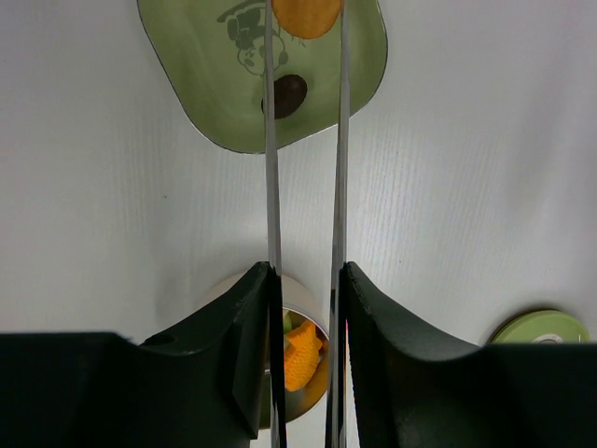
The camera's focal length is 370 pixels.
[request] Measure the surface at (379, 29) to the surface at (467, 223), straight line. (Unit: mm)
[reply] 185 mm
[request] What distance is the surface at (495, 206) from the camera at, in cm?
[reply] 32.9 cm
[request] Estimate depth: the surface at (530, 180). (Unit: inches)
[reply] 12.8 in
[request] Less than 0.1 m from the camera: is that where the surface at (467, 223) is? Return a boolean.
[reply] false
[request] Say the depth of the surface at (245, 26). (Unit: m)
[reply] 0.255 m
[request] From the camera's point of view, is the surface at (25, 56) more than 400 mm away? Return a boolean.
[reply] false
